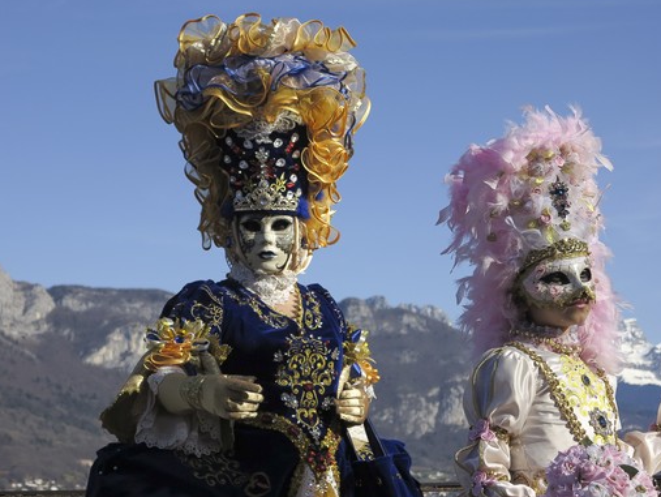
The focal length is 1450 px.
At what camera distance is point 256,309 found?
18.8 ft

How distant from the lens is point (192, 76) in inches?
233

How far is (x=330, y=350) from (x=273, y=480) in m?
0.57

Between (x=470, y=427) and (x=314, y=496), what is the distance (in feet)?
2.58

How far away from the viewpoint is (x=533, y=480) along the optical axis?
5.70 meters

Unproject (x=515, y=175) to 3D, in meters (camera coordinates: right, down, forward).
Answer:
(0.79, -0.31, 6.17)

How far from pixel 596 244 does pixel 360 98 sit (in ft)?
4.02

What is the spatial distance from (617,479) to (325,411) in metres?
1.13

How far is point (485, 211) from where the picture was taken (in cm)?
615

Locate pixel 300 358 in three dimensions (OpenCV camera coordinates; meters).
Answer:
(-0.12, 0.42, 5.60)

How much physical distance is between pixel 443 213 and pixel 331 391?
3.79 feet

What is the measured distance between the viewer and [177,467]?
17.9ft

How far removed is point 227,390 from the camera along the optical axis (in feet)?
17.2

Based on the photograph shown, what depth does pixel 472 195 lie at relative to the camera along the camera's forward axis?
20.3ft

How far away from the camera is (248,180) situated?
583 cm

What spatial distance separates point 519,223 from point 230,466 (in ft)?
5.33

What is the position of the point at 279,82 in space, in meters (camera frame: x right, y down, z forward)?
(-0.20, -0.67, 5.83)

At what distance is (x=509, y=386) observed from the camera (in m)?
5.81
